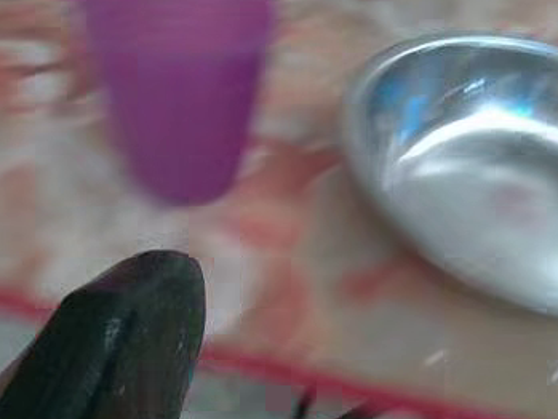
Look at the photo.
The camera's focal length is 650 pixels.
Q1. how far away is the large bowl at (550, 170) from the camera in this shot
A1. I'd estimate 29.3cm.

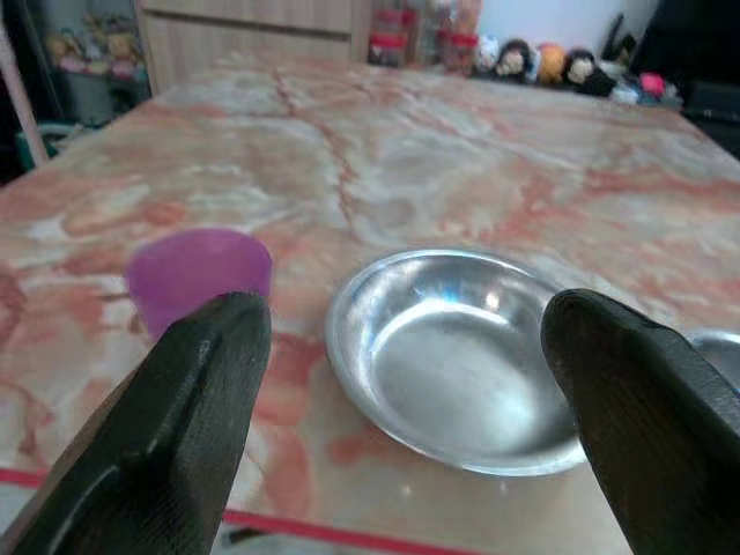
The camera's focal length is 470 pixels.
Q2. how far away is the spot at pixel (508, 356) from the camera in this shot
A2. I'd estimate 31.6cm.

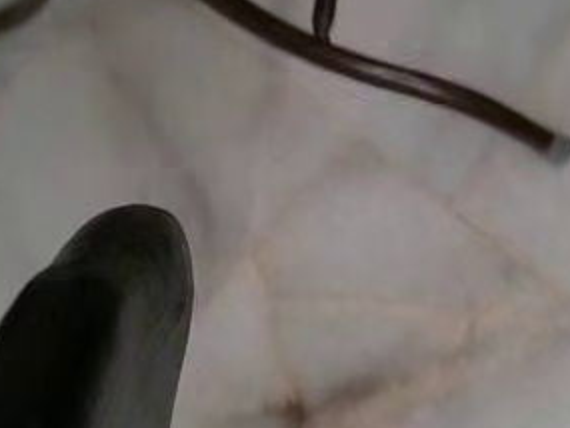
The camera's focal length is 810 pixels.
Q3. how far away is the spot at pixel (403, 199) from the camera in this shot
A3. I'd estimate 69.4cm.

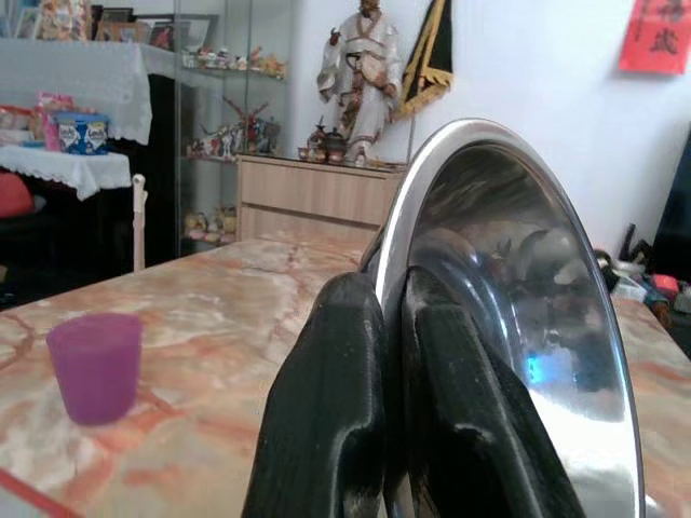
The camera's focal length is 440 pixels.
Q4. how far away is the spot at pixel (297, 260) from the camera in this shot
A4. I'd estimate 90.5cm.

